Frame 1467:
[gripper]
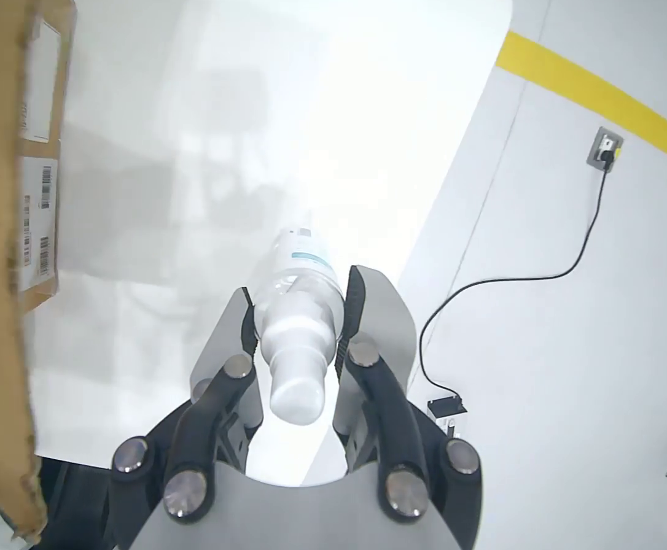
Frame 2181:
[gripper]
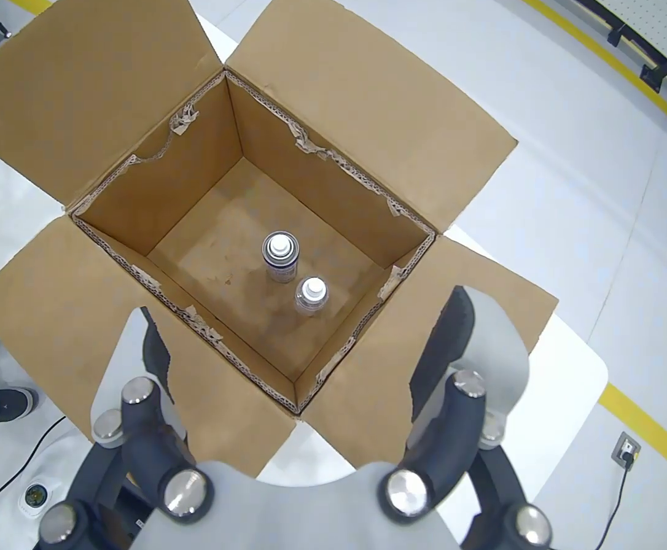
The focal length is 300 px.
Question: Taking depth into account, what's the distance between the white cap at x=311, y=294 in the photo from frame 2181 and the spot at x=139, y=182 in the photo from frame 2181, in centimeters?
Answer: 23.8 centimetres

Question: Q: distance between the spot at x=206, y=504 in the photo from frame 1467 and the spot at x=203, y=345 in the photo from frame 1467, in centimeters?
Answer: 25.4 centimetres

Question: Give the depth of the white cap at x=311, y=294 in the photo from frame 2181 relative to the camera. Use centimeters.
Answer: 32.6 centimetres

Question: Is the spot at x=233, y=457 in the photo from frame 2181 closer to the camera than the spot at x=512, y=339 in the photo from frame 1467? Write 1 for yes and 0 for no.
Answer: 1

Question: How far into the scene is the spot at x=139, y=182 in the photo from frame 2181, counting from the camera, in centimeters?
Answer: 32.1 centimetres

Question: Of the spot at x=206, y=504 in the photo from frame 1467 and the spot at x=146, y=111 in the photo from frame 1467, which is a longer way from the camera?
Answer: The spot at x=146, y=111 in the photo from frame 1467

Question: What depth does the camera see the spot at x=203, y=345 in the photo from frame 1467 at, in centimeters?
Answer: 28.7 centimetres

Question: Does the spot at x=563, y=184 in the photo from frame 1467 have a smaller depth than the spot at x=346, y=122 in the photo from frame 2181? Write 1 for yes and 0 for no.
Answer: 0

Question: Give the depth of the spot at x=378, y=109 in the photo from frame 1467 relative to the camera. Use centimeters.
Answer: 24.5 centimetres

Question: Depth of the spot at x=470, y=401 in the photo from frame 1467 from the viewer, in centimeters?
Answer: 114.2 centimetres

